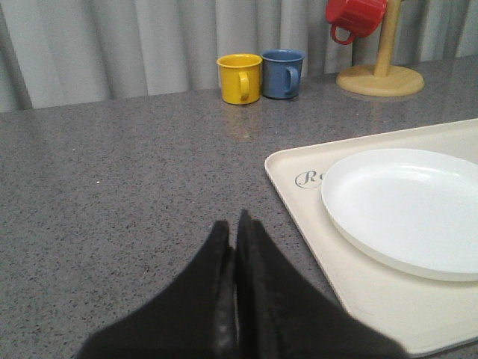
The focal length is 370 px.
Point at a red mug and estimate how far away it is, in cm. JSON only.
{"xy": [359, 16], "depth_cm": 57.4}
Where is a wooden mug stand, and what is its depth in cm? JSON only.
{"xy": [382, 78], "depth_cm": 66.1}
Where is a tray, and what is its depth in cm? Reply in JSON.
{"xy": [429, 314], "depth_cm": 26.0}
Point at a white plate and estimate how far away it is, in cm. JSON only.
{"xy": [402, 203], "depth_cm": 36.5}
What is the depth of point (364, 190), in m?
0.386
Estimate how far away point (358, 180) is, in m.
0.399
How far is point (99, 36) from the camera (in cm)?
62.2
